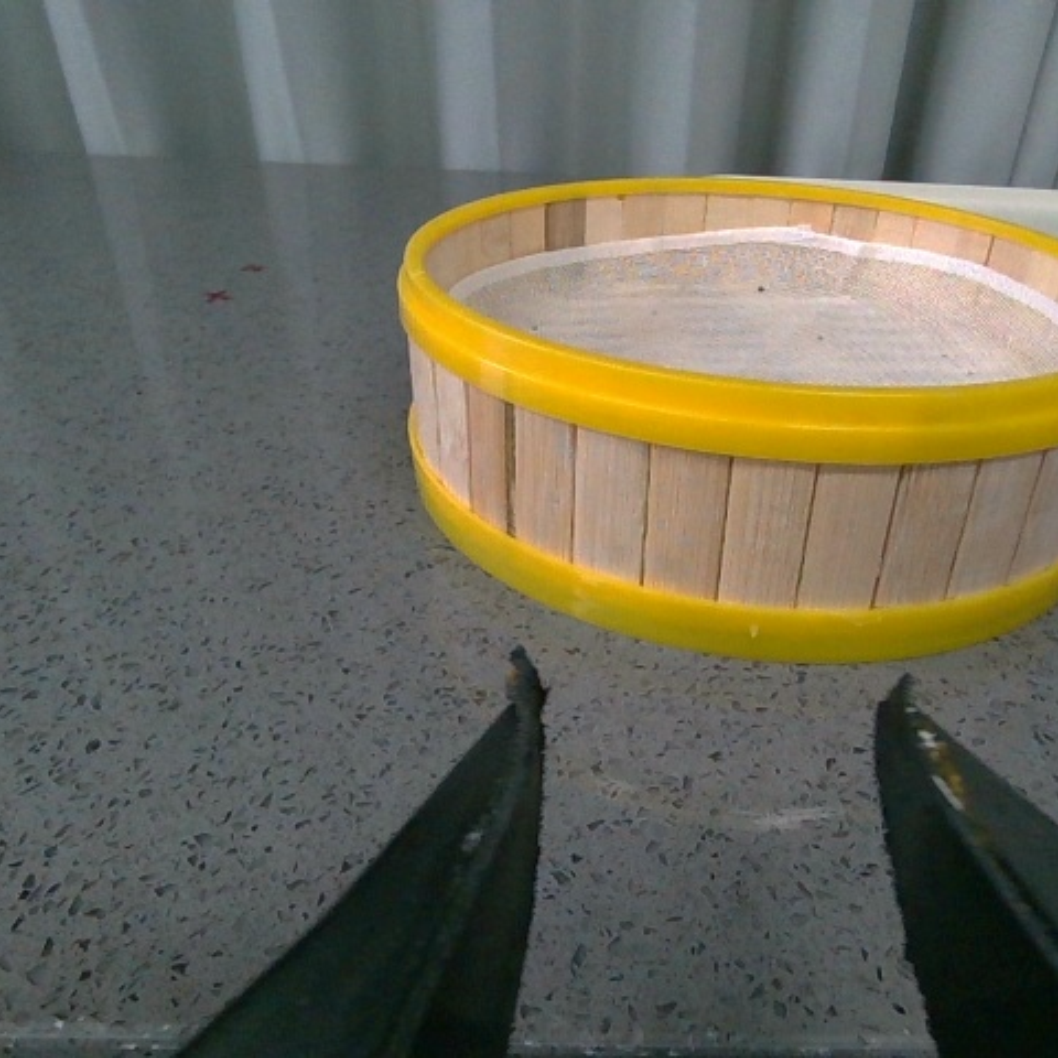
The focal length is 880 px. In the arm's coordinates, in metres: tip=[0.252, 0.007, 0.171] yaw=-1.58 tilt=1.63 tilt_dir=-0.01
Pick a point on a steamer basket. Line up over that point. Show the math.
Steamer basket: at (702, 508)
Going straight down, the gripper lands at: (670, 1051)
Gap right in the image ≈ 0.009 m
Gap up in the image ≈ 0.089 m
Image right, in the arm's axes = (cos(yaw), sin(yaw)) = (cos(-1.58), sin(-1.58)) = (-0.009, -1.000)
Image up, in the arm's axes = (-sin(yaw), cos(yaw)) = (1.000, -0.009)
Move = gap right × image right + gap up × image up = 0.009 × (-0.009, -1.000) + 0.089 × (1.000, -0.009) = (0.089, -0.010) m
Goal = tip + move = (0.252, 0.007) + (0.089, -0.010) = (0.341, -0.003) m
Length of the move = √(0.089² + (-0.010)²) = 0.090 m
Lined up to begin with (within 0.02 m)? 0.090 ≥ 0.02, so no
